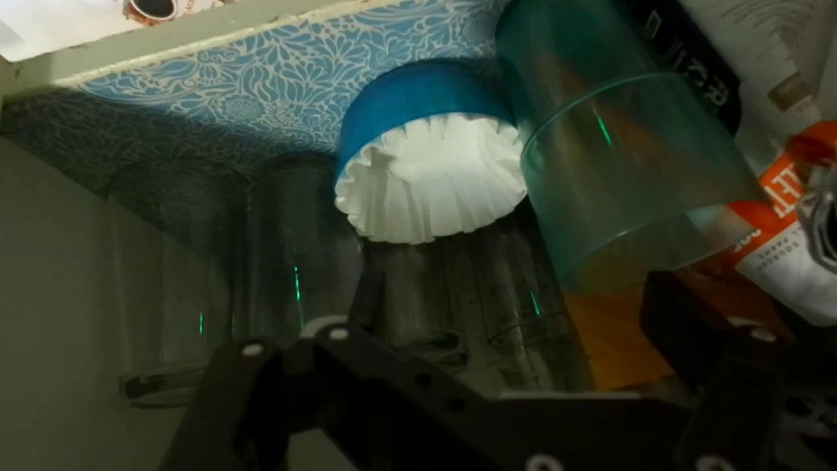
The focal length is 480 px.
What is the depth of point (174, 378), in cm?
26.3
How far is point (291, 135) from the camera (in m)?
0.293
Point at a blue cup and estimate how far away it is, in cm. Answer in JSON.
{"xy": [419, 98], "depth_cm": 24.1}
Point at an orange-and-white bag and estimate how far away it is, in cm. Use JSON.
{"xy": [785, 215], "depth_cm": 20.4}
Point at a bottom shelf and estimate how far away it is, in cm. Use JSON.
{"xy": [215, 86], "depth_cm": 24.6}
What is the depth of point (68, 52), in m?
0.230
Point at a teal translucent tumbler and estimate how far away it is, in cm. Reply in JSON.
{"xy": [628, 157], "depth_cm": 18.9}
